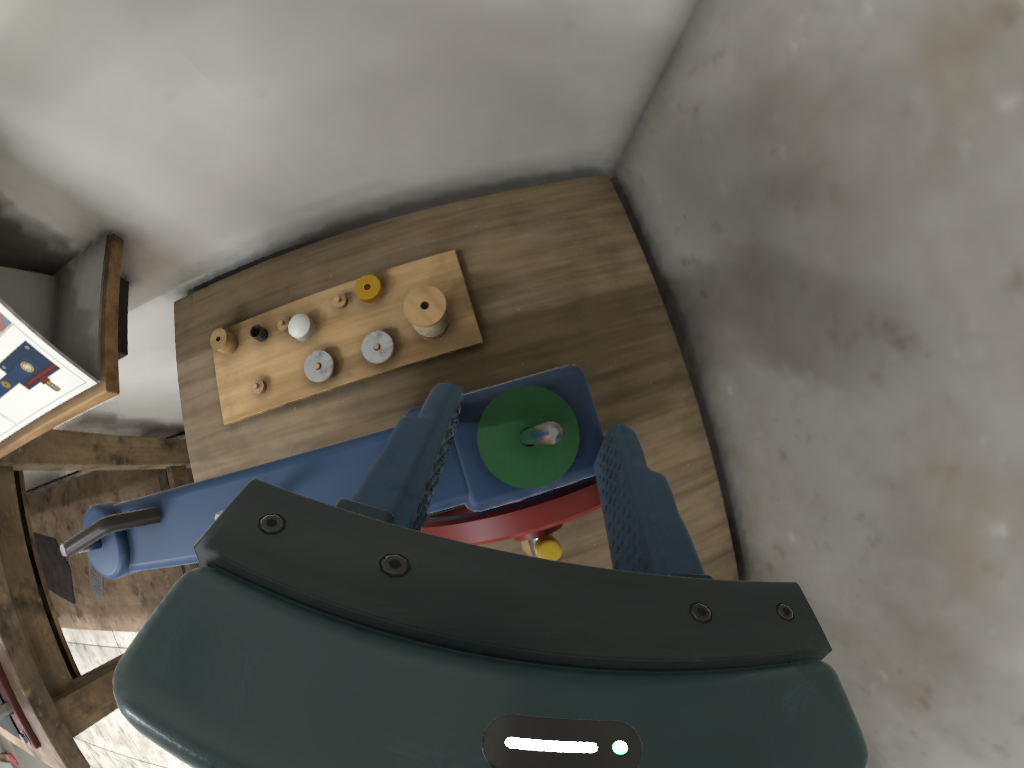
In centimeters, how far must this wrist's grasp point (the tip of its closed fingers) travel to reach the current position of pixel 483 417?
1.9

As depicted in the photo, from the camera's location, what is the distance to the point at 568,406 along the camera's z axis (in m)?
0.160

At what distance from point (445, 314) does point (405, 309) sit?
3.7 centimetres

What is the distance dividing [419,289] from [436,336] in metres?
0.052

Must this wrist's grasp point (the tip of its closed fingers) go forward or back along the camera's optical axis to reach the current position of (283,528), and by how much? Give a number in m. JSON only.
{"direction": "back", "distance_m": 0.098}

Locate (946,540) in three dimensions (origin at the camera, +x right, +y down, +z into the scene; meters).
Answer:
(0.266, 0.096, 0.136)

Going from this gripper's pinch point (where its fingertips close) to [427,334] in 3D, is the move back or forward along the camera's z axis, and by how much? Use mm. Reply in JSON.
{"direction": "forward", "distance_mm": 210}

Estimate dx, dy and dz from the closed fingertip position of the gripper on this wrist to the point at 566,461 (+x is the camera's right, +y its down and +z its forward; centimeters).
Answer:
(1.4, 1.4, 0.5)

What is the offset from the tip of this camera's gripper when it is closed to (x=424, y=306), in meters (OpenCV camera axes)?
(-0.083, -0.083, 0.193)

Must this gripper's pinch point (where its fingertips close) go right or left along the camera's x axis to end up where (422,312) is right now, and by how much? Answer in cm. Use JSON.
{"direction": "left", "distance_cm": 8.1}

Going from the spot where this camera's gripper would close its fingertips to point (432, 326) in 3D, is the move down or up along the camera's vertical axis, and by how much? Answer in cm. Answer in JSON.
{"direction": "up", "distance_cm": 6.5}

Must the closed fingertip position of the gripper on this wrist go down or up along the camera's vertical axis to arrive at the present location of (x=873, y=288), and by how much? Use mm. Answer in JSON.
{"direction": "up", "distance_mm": 74}

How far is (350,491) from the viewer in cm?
15.3

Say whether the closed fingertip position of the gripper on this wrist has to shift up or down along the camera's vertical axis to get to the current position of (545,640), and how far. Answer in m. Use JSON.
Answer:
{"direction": "down", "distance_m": 0.019}

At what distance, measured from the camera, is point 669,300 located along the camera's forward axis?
43.1cm

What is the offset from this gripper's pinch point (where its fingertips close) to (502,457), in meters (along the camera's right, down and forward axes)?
(-0.011, 0.012, 0.004)

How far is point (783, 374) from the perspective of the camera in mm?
282

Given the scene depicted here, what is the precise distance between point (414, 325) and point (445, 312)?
0.029 metres

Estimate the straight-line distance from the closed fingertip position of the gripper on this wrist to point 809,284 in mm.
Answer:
231

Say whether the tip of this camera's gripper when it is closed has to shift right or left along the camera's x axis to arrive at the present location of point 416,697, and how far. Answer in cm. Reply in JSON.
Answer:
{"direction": "left", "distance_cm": 1.8}
